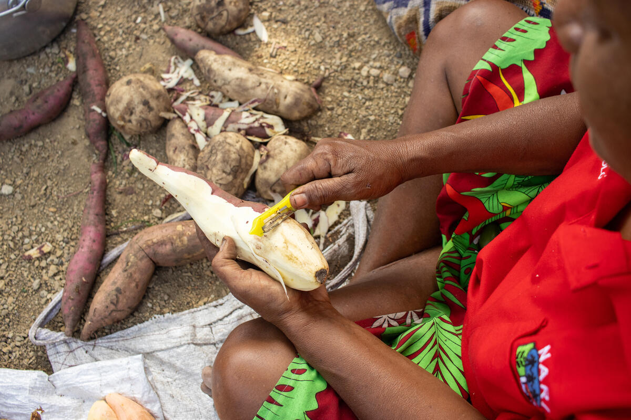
The z-distance from the camera to the yam at [140, 271] is 790 mm.
From the image, the width of the brown tuber at [227, 161] is estimated at 88 mm.
Measured from the camera, the partly peeled tuber at [237, 222] is 591 mm away.
The overall length of the yam at [140, 271] works out to 228 mm.
The physical length of the sweet potato at [99, 185] comes to roughly 481 mm.
The overall length of the partly peeled tuber at [237, 222] works out to 251 mm.
